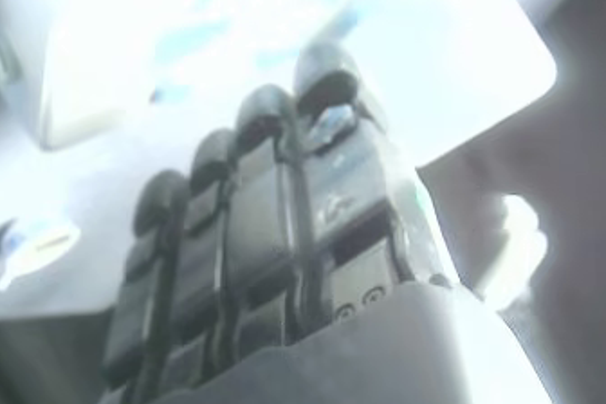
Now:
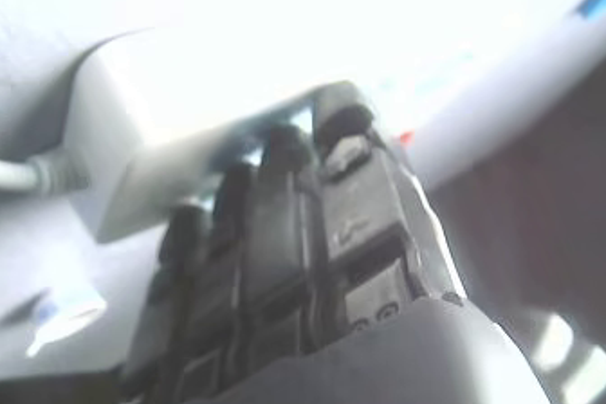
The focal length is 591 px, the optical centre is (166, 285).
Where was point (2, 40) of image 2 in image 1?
out of view
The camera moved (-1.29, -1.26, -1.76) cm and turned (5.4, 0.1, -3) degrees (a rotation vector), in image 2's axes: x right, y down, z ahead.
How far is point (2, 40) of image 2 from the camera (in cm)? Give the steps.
In image 1: out of view, so can't triangulate
Depth ≈ 13.8 cm
